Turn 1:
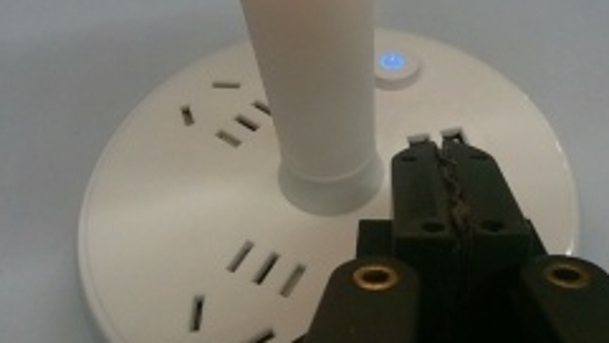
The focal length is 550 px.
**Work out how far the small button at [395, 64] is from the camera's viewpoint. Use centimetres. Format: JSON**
{"estimate_cm": 15.1}

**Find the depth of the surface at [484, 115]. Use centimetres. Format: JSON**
{"estimate_cm": 13.9}

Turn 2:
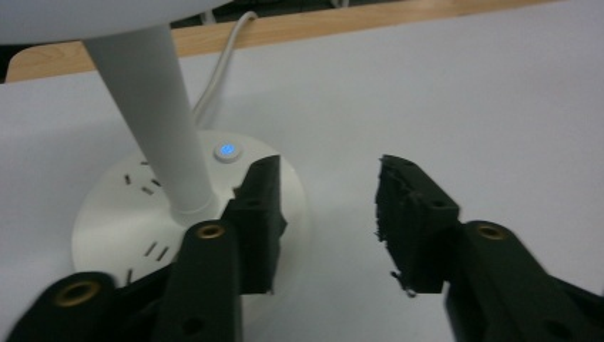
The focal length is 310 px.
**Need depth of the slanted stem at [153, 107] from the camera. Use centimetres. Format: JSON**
{"estimate_cm": 9.9}

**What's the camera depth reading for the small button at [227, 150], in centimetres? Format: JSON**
{"estimate_cm": 18.3}

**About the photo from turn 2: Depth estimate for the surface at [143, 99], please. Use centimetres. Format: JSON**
{"estimate_cm": 9.6}

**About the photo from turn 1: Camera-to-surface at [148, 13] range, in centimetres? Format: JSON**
{"estimate_cm": 23.3}

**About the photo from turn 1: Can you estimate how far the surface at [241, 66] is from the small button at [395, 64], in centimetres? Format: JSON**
{"estimate_cm": 4.5}

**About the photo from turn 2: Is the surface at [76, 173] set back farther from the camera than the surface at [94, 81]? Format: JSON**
{"estimate": false}

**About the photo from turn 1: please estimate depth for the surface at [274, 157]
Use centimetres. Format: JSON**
{"estimate_cm": 14.0}

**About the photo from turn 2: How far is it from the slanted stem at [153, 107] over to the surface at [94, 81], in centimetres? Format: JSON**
{"estimate_cm": 22.2}

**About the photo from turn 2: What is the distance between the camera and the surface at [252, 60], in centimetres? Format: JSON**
{"estimate_cm": 29.8}

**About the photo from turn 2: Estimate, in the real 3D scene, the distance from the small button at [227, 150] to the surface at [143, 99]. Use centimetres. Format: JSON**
{"estimate_cm": 8.8}

